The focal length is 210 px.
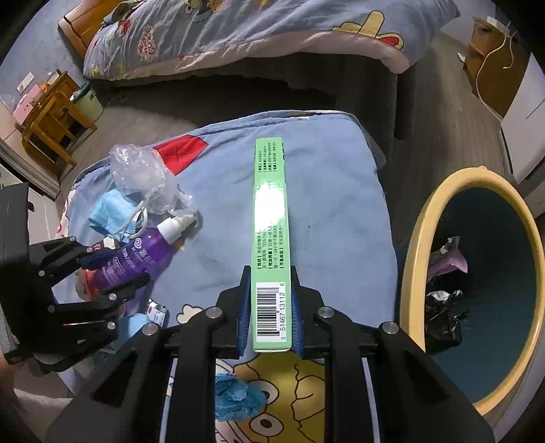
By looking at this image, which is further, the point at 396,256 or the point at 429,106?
the point at 429,106

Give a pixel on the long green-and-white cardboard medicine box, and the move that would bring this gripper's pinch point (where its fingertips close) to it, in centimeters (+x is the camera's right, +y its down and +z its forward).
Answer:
(270,218), offset (-0.1, -3.9, -2.1)

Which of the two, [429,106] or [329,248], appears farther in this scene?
[429,106]

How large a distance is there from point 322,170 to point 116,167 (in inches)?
8.65

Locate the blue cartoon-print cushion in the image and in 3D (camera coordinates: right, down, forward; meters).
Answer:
(340,190), at (0.063, -0.029, 0.177)

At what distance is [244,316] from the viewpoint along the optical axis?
0.258 feet

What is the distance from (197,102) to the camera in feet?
2.138

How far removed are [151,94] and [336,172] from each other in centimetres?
107.6

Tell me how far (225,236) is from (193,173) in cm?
8.8

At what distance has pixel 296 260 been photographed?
0.163 metres

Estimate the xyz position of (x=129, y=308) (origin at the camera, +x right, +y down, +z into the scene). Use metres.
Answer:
(-0.148, 0.090, 0.171)

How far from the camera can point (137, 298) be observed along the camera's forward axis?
175mm

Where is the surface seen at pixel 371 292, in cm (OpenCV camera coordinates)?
(7.8, 5.3, 14.1)

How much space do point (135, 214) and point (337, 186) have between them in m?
0.204

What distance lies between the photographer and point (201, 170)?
0.216 m

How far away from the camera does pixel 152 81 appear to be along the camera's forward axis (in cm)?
67.0

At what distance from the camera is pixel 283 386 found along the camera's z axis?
0.127 meters

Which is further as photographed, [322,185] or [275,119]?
[275,119]

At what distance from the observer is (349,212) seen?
16.9 centimetres
